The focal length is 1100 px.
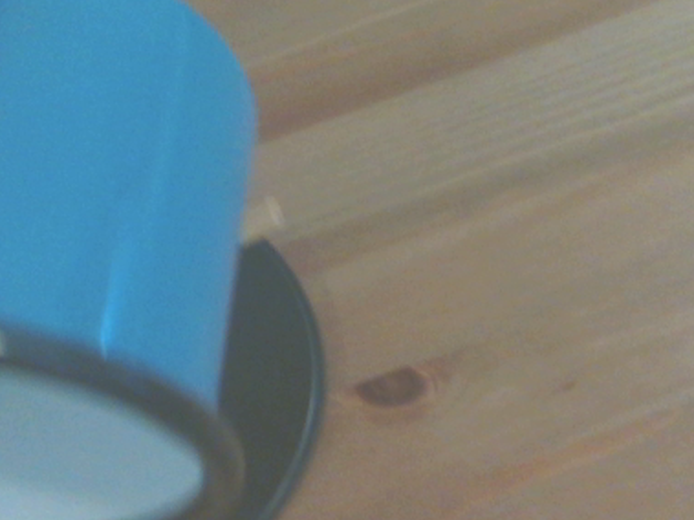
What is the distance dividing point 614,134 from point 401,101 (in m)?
0.08

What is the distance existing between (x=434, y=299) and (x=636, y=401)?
81 millimetres

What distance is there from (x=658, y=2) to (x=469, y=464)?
19.7 centimetres

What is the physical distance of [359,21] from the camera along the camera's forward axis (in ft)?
1.48

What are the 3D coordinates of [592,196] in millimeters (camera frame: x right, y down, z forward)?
(93, -24, 421)

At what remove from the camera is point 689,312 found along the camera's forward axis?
406 mm

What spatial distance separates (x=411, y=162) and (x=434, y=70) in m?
0.04

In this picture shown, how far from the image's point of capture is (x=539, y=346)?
16.07 inches

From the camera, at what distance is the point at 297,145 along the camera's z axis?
17.28 inches

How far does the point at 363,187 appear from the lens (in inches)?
16.99

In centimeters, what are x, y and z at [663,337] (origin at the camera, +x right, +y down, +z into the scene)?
(11.5, 2.8, 40.5)

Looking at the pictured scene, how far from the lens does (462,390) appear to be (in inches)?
16.01

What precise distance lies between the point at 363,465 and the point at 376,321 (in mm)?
53

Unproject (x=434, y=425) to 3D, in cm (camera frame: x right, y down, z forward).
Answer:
(3.2, 6.0, 40.4)

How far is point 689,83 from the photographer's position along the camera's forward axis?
429 millimetres

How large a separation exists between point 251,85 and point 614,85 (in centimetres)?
14.4

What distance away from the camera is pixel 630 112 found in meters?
0.43

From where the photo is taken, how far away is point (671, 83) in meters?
0.43
